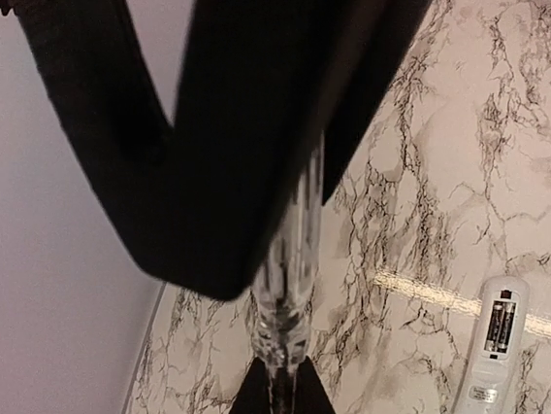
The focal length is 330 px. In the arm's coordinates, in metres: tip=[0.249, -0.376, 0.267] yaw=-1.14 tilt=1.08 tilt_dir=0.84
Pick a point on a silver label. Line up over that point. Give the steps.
Silver label: at (487, 396)
Spot straight below the gripper: (442, 355)
Offset right in the image ≈ 0.043 m
Offset up in the image ≈ -0.046 m
Image right, in the arm's axes = (cos(yaw), sin(yaw)) = (cos(-1.14), sin(-1.14)) = (0.418, -0.909)
Image up, in the arm's axes = (-sin(yaw), cos(yaw)) = (0.909, 0.418)
Move = offset right · image right + offset up · image up = 0.043 · (0.418, -0.909) + (-0.046) · (0.909, 0.418) = (-0.024, -0.058) m
Target = tip + move = (0.249, -0.376) + (-0.024, -0.058) = (0.225, -0.434) m
Distance to move = √((-0.024)² + (-0.058)²) = 0.063 m
Lined up before moving (within 0.02 m)? 0.063 ≥ 0.02, so no
